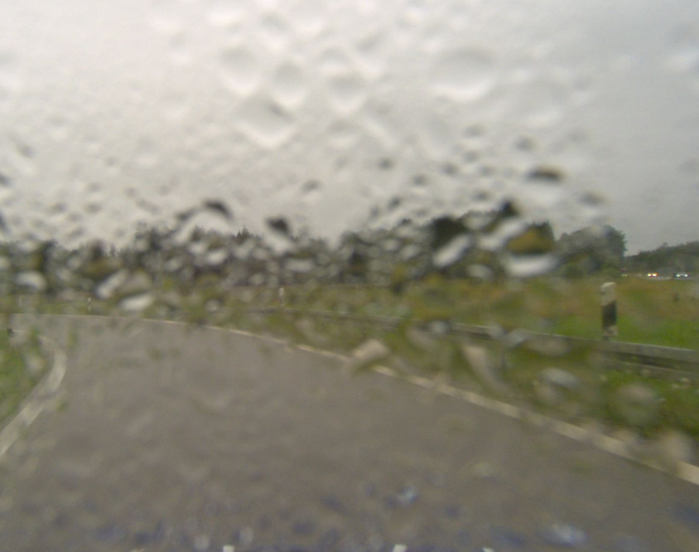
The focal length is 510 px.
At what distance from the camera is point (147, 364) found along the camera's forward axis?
33.5 ft

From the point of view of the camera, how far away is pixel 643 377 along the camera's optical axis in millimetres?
5754

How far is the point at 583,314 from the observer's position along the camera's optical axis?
16482 millimetres

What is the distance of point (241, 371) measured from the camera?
362 inches

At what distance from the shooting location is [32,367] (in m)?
10.1

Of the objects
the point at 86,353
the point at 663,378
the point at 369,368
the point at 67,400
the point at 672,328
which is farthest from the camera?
the point at 672,328

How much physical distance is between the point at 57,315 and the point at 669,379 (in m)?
31.1

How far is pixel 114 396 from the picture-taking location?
287 inches

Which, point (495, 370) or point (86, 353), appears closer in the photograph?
point (495, 370)

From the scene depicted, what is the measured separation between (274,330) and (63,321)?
15.7 meters

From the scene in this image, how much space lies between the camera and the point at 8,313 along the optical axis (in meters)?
31.9

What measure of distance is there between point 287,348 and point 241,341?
199 centimetres

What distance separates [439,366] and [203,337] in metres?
8.60

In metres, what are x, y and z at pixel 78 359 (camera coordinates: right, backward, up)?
(-6.77, -11.40, -2.08)

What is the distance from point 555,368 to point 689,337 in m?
5.46

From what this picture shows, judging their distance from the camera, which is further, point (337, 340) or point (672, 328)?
point (672, 328)

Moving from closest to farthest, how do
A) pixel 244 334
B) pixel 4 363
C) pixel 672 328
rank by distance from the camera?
pixel 4 363 < pixel 672 328 < pixel 244 334

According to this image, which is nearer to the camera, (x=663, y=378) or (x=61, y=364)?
(x=663, y=378)

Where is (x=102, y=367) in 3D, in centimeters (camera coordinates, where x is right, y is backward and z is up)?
(-540, -1012, -199)

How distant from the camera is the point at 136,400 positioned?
23.0ft

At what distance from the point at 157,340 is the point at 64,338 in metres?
4.45

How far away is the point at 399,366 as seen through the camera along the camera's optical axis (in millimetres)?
9139

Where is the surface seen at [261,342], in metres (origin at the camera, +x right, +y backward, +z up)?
(-2.40, -13.06, -1.75)
